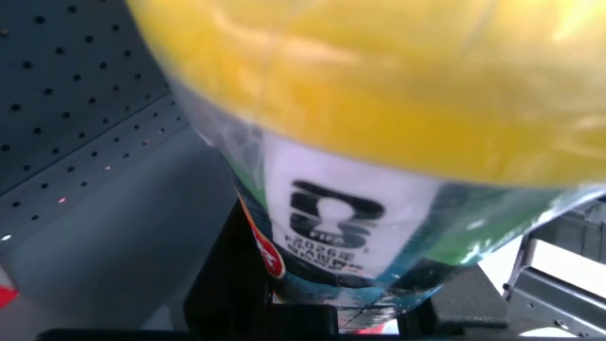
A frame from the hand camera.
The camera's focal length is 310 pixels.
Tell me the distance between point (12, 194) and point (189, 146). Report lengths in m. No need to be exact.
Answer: 0.17 m
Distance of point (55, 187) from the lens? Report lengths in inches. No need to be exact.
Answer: 11 in
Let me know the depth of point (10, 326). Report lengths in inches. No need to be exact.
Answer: 10 in
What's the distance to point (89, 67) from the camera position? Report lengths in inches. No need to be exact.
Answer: 11 in
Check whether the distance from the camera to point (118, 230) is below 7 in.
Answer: no
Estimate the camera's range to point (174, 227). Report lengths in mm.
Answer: 305 mm
